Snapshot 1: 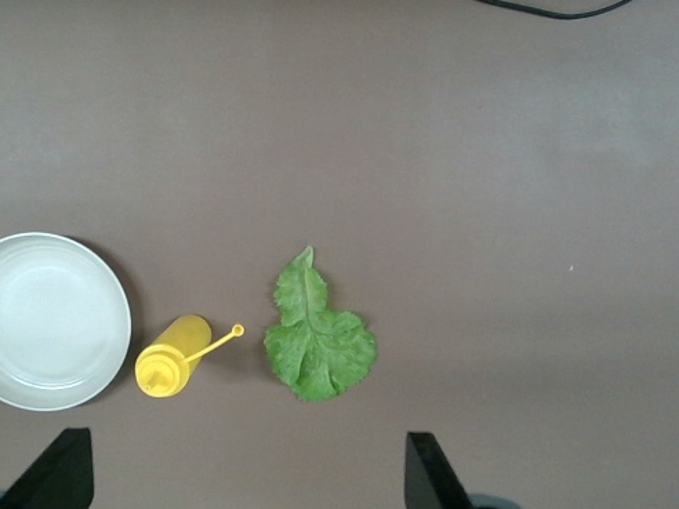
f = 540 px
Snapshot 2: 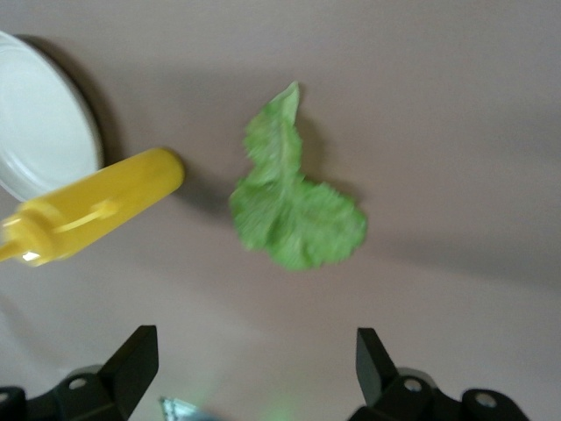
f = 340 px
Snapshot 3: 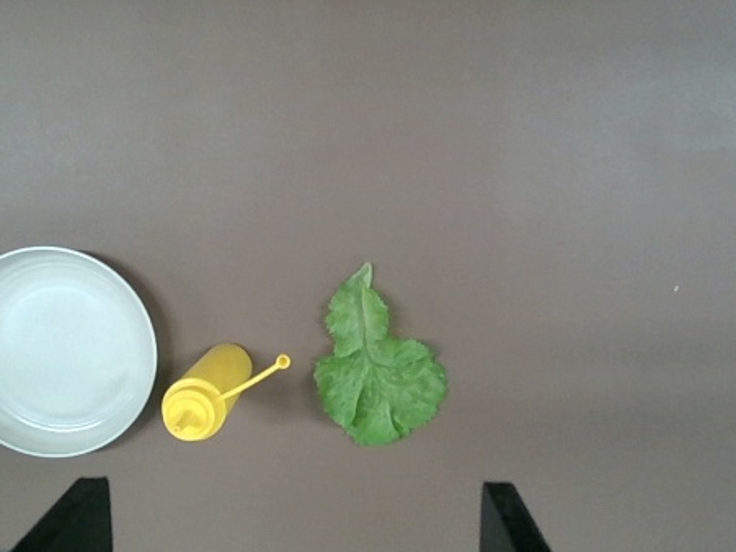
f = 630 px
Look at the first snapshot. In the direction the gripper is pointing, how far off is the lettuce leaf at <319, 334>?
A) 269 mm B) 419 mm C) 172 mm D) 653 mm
B

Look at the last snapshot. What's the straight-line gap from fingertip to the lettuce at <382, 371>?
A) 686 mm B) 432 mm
B

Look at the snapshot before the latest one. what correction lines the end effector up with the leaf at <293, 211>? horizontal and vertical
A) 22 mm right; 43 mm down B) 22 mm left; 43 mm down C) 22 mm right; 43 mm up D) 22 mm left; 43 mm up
C

